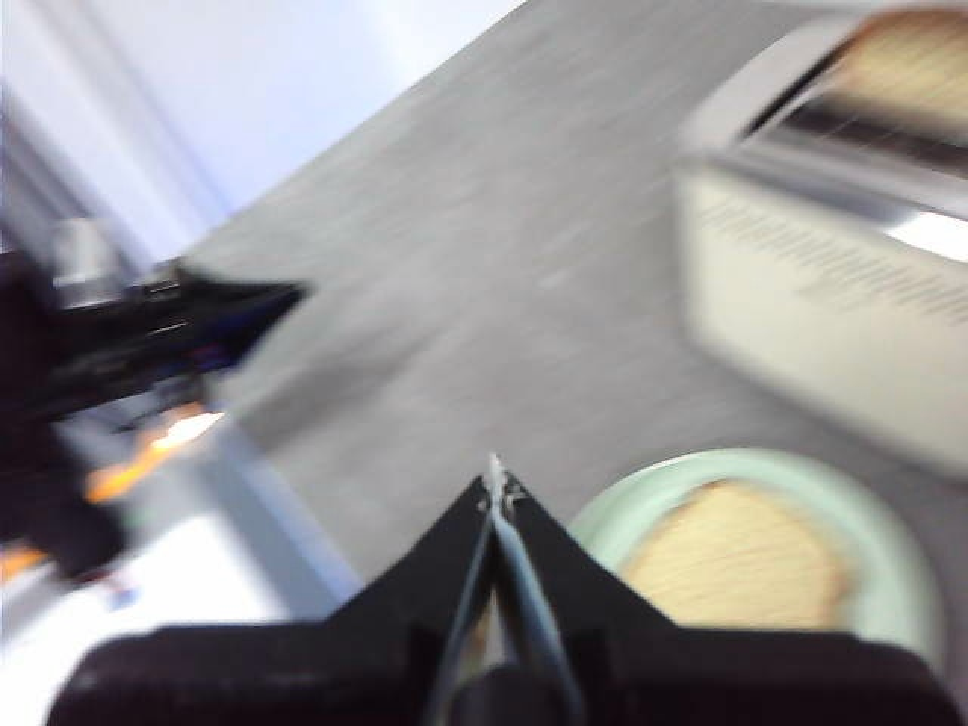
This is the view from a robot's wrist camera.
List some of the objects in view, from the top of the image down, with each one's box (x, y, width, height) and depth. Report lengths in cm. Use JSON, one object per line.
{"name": "bread slice", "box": [830, 8, 138, 124], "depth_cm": 34.3}
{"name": "white toaster", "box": [678, 17, 290, 456], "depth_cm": 34.8}
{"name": "light green plate", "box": [570, 448, 374, 222], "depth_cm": 37.8}
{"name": "bread slice", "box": [622, 481, 230, 148], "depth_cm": 40.0}

